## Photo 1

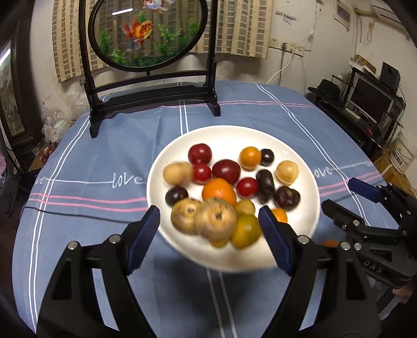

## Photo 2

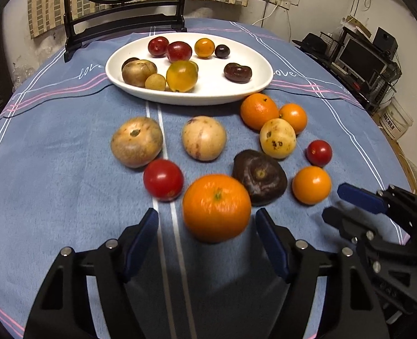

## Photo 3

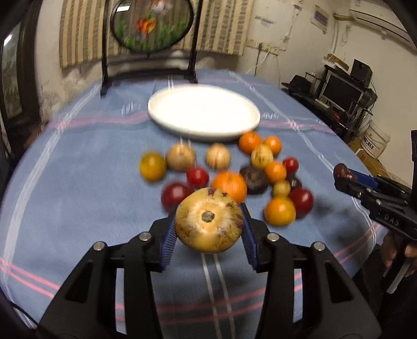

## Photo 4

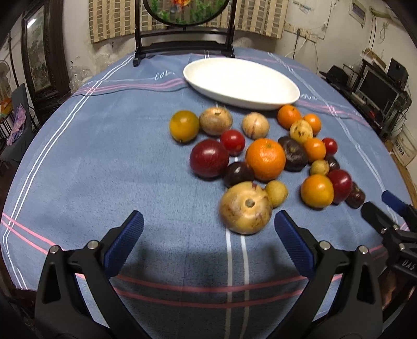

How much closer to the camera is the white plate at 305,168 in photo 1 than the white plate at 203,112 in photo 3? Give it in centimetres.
12.8 centimetres
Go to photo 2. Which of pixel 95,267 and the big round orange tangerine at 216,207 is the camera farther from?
The big round orange tangerine at 216,207
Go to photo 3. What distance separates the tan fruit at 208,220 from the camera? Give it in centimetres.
Approximately 9.1 centimetres
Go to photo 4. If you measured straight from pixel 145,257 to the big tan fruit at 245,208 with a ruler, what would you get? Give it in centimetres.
Approximately 9.3 centimetres
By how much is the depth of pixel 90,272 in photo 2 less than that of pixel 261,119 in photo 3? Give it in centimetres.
33.0 centimetres
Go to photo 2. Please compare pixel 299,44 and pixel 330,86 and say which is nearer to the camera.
Pixel 330,86
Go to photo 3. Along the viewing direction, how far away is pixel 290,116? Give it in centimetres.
Approximately 43.1 centimetres
